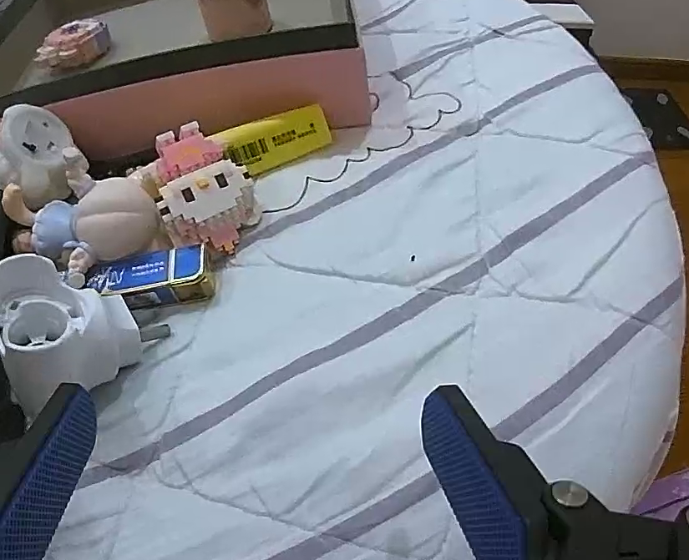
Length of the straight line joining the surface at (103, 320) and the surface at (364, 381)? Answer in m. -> 0.099 metres
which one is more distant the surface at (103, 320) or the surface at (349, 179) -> the surface at (349, 179)
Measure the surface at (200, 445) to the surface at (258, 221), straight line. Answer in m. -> 0.104 metres
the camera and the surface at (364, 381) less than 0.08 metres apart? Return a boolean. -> false
